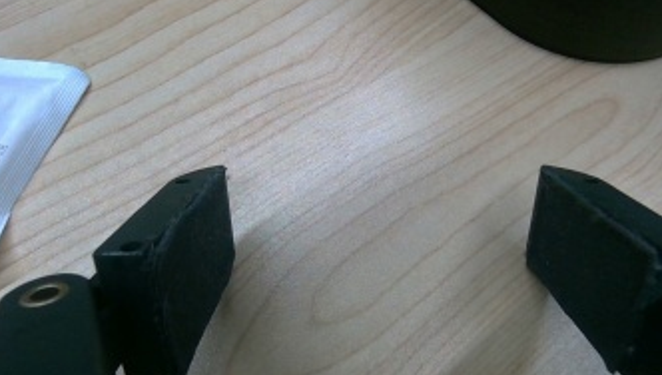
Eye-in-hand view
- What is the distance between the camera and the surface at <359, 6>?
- ~14.0 cm
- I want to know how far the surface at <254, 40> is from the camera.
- ~13.5 cm
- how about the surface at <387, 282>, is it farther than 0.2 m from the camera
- Nope
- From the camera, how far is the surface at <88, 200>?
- ~11.1 cm
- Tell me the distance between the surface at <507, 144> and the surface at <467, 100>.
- ~1.7 cm
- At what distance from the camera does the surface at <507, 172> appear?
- ~11.1 cm
